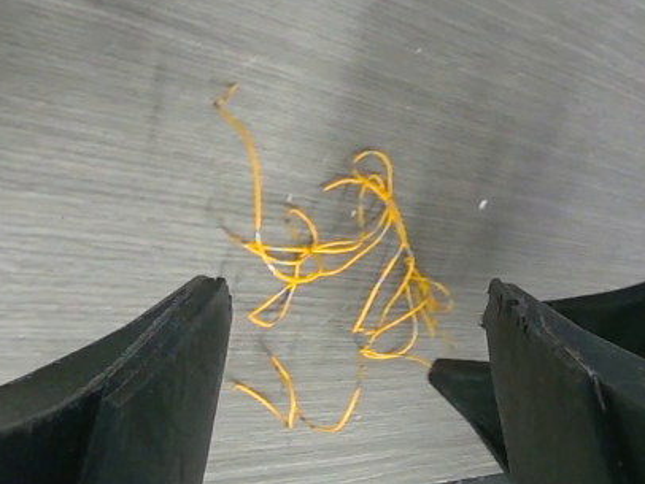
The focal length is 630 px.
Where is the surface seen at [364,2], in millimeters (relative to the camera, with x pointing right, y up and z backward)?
(17, 96, -247)

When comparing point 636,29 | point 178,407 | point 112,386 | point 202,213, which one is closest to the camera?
point 112,386

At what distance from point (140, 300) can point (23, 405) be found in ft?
0.590

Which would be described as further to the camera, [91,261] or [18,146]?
[91,261]

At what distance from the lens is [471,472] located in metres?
0.426

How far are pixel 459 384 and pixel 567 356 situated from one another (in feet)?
0.619

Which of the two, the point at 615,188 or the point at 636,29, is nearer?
the point at 636,29

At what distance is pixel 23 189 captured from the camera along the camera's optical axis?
0.217m

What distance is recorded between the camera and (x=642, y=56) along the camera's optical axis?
339 millimetres

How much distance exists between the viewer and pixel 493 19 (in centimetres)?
28.0

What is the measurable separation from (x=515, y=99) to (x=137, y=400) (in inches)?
10.45

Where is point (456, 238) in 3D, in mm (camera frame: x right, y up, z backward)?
(71, 2, -326)

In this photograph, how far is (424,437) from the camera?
0.383 meters

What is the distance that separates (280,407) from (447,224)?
125mm

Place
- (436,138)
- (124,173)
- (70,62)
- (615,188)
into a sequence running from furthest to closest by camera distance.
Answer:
(615,188), (436,138), (124,173), (70,62)

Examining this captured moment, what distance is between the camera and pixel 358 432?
0.351 meters

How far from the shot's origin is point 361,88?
0.862ft

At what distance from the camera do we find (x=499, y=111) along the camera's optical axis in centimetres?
30.5

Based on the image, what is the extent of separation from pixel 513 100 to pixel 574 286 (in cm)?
15.2

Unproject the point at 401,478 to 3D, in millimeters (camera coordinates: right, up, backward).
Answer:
(49, -147, -388)

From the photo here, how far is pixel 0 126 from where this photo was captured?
206mm

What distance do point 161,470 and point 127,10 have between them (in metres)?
0.160

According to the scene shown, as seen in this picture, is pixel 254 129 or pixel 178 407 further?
pixel 254 129
